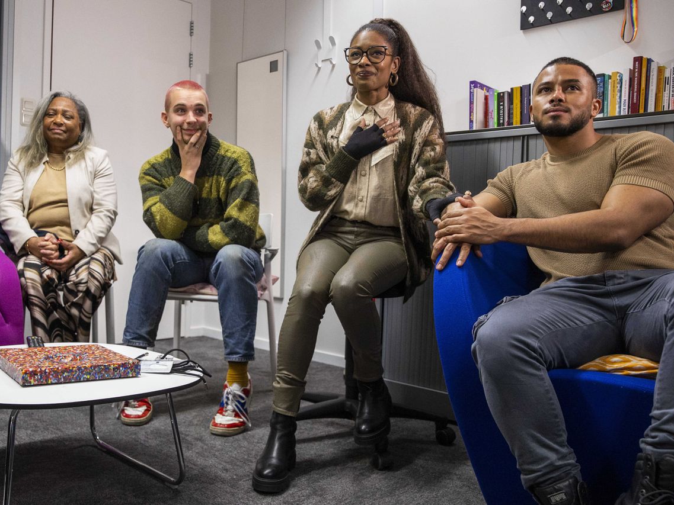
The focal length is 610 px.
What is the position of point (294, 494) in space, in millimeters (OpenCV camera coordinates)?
(-107, 605, 1512)

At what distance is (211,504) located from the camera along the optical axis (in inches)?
56.8

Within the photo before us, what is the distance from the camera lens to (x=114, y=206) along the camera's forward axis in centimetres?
258

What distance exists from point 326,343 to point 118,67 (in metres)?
2.05

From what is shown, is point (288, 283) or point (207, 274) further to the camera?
point (288, 283)

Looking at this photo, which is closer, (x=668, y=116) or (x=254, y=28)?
(x=668, y=116)

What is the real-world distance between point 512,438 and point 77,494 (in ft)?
3.44

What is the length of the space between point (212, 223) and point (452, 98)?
124 cm

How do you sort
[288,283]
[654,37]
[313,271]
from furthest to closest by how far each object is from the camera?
1. [288,283]
2. [654,37]
3. [313,271]

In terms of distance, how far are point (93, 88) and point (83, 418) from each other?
2.13 metres

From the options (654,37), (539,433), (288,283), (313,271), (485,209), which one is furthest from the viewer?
(288,283)

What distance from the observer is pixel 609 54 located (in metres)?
2.30

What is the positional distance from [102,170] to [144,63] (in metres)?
1.42

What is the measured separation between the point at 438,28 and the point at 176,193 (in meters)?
1.49

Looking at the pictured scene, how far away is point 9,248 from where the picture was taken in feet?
7.84

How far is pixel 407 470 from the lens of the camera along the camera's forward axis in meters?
1.71

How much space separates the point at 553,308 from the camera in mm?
1258

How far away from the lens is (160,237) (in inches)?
88.7

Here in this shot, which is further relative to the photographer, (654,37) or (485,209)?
(654,37)

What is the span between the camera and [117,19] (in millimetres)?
3613

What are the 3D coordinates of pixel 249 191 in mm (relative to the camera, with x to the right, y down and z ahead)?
(-323, -225, 2226)

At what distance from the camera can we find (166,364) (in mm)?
1458

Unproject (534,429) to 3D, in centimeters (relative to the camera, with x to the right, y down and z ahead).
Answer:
(35, 32, 109)
